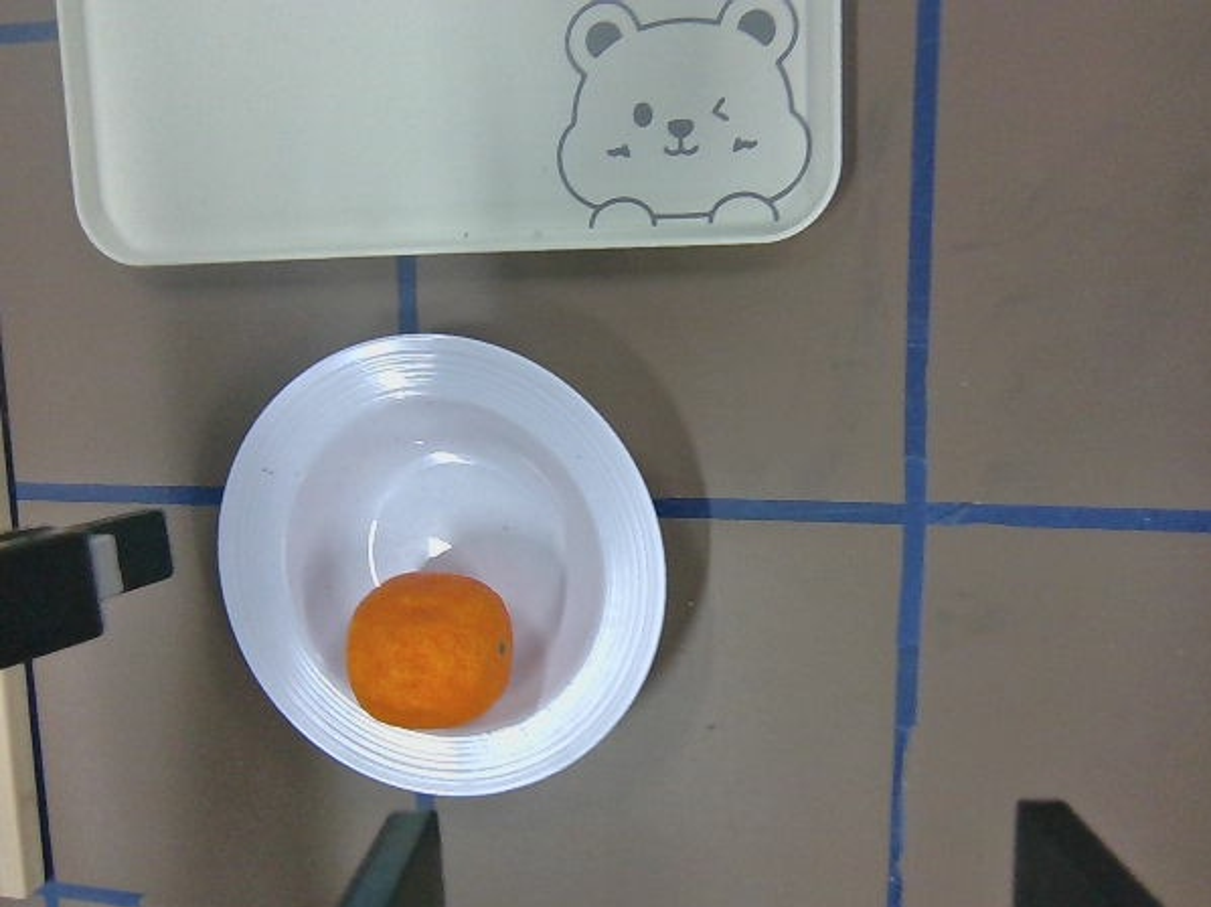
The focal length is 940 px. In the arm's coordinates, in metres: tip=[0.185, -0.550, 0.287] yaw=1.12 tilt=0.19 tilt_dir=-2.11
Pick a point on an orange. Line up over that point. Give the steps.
Orange: at (430, 638)
Where the gripper would land: (797, 559)
Offset right in the image ≈ -0.158 m
Offset up in the image ≈ -0.027 m
Image right, in the arm's axes = (cos(yaw), sin(yaw)) = (cos(1.12), sin(1.12)) = (0.436, 0.900)
Image up, in the arm's axes = (-sin(yaw), cos(yaw)) = (-0.900, 0.436)
Move = offset right × image right + offset up × image up = -0.158 × (0.436, 0.900) + (-0.027) × (-0.900, 0.436) = (-0.045, -0.154) m
New position = tip + move = (0.185, -0.550) + (-0.045, -0.154) = (0.140, -0.704) m
Distance to move = √((-0.045)² + (-0.154)²) = 0.160 m
Already lined up (within 0.02 m)? 0.160 ≥ 0.02, so no
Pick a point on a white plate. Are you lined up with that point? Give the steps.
White plate: at (416, 450)
Where the gripper would land: (797, 559)
Offset right in the image ≈ -0.184 m
Offset up in the image ≈ 0.055 m
Image right, in the arm's axes = (cos(yaw), sin(yaw)) = (cos(1.12), sin(1.12)) = (0.436, 0.900)
Image up, in the arm's axes = (-sin(yaw), cos(yaw)) = (-0.900, 0.436)
Move = offset right × image right + offset up × image up = -0.184 × (0.436, 0.900) + 0.055 × (-0.900, 0.436) = (-0.130, -0.142) m
New position = tip + move = (0.185, -0.550) + (-0.130, -0.142) = (0.055, -0.692) m
Distance to move = √((-0.130)² + (-0.142)²) = 0.193 m
Lined up (within 0.02 m)? 0.193 ≥ 0.02, so no
